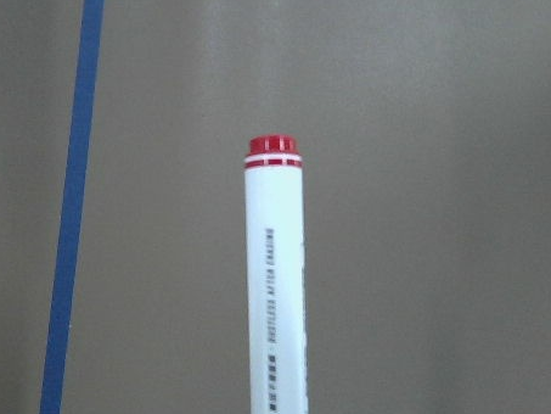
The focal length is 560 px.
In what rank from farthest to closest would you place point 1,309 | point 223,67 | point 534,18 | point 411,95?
1. point 534,18
2. point 411,95
3. point 223,67
4. point 1,309

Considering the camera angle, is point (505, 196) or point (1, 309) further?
point (505, 196)

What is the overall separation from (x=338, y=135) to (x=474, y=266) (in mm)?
114

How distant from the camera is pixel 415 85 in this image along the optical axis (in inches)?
13.30

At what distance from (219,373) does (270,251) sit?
191mm

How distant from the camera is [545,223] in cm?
35.8

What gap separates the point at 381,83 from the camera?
33.2 centimetres

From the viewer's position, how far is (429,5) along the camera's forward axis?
1.120 ft

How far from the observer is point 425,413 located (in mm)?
334

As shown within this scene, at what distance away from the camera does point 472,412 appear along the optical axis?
1.122 feet

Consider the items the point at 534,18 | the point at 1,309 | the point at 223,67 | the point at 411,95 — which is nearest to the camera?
the point at 1,309

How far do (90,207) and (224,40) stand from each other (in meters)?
0.115

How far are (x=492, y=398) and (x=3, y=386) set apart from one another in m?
0.278

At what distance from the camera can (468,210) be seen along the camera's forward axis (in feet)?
1.132

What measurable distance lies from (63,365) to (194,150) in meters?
0.132

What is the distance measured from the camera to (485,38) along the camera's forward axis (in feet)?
1.150

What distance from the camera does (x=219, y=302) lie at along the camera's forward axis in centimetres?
30.5

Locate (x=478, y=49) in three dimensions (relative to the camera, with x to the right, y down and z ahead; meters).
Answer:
(0.121, -0.094, 0.349)

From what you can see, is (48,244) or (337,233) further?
(337,233)

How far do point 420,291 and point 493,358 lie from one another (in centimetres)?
6.4

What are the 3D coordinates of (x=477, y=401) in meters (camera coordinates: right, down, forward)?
(0.121, 0.116, 0.343)

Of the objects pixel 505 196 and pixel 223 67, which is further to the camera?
pixel 505 196

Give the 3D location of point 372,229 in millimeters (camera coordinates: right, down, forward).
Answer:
(56, 13, 329)
